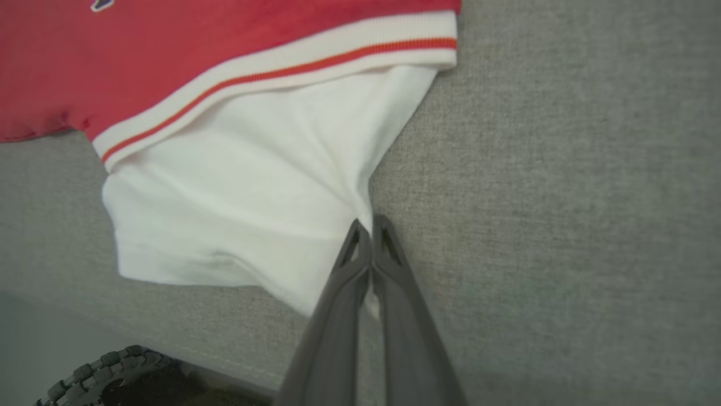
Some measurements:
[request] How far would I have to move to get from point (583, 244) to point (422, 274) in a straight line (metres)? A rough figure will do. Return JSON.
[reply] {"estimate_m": 0.05}
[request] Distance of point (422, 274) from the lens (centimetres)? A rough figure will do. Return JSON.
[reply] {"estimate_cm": 9}
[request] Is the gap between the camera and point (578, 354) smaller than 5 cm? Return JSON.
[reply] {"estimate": false}
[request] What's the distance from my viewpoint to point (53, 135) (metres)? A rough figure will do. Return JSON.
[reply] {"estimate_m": 0.16}
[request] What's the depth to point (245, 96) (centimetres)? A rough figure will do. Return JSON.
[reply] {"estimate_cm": 11}
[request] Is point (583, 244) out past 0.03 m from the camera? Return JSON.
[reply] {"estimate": true}
